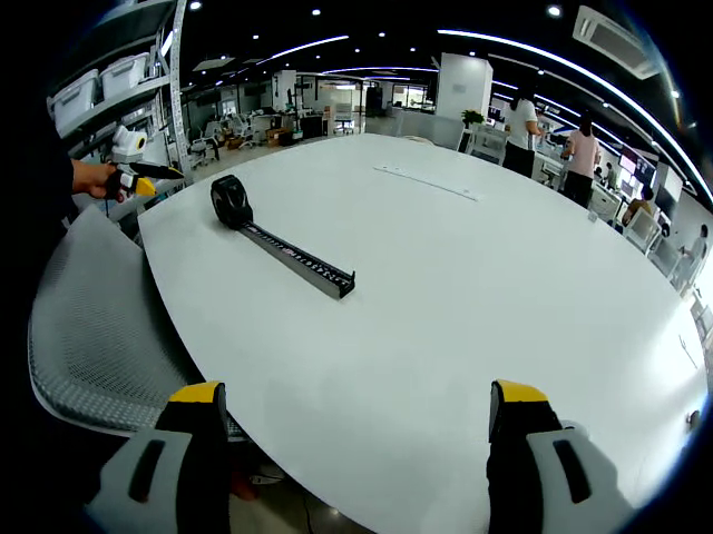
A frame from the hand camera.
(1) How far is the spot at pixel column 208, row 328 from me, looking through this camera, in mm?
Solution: Roughly 213 mm.
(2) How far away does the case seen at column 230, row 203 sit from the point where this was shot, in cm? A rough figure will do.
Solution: The depth is 33 cm.
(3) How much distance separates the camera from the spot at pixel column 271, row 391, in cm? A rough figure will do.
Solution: Maybe 17 cm.
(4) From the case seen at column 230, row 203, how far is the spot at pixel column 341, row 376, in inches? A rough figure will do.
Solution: Straight line: 12 in.
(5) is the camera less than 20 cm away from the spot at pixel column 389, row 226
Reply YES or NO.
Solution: NO.
